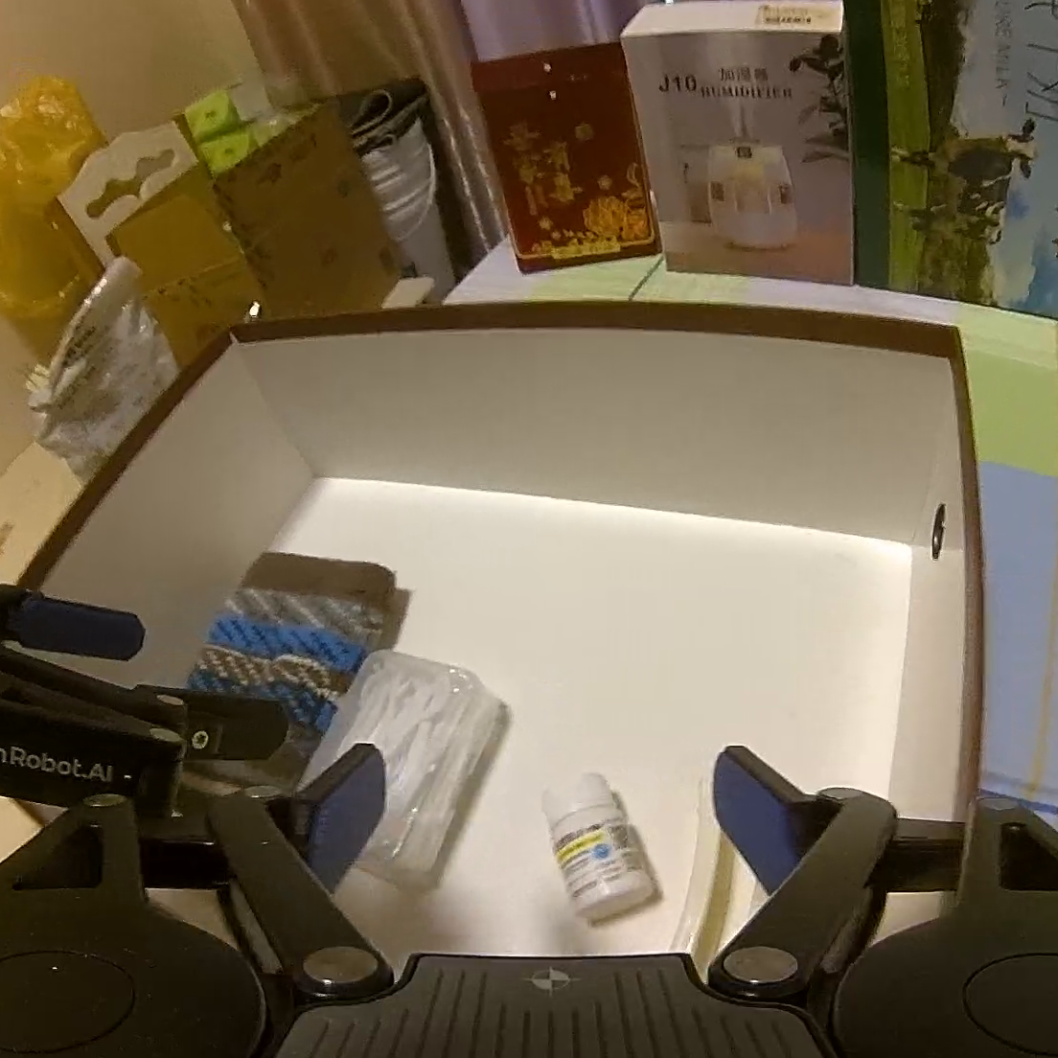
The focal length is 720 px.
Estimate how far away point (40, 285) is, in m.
1.023
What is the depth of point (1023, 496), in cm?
29.2
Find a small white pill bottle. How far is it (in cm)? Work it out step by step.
Position in the image: (600, 849)
Endpoints: (556, 863), (638, 832)
Apparent span = sqrt((638 - 556)^2 + (863 - 832)^2) = 88 px
Real span ≈ 3.0 cm
Depth = focal length * real span / apparent span = 720 * 3.0 / 88 = 24.5 cm
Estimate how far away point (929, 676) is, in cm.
20.0
